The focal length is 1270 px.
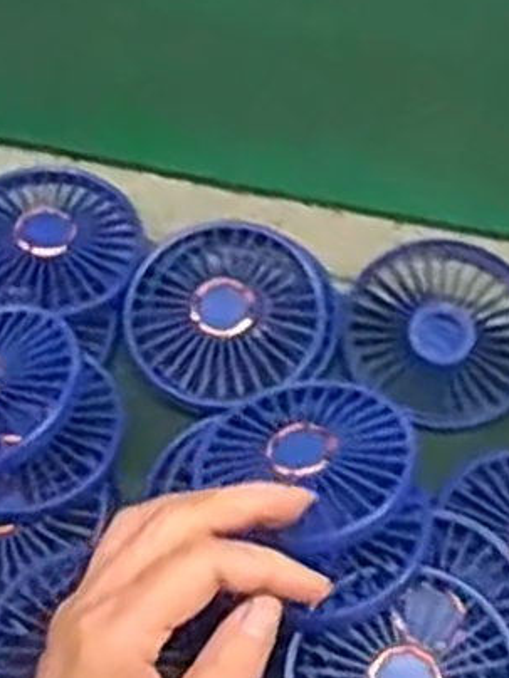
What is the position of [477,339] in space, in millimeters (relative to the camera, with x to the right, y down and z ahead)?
(99, 1, 576)

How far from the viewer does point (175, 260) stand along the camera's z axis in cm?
57.7

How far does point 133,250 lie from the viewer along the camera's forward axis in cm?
58.5

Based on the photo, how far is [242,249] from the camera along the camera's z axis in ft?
1.891

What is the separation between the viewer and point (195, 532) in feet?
1.390

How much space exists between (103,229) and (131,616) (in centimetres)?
23.7

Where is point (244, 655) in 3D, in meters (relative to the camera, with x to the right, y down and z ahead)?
(-0.003, 0.104, 0.412)

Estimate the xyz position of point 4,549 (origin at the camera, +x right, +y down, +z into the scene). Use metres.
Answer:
(-0.104, 0.087, 0.516)

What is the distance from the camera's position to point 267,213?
0.611 m

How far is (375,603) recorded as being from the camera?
1.534 ft

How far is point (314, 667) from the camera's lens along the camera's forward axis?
47.5 centimetres

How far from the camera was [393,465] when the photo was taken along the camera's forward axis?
497 mm

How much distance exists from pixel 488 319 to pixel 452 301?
18 mm

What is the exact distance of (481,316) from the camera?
0.581 metres
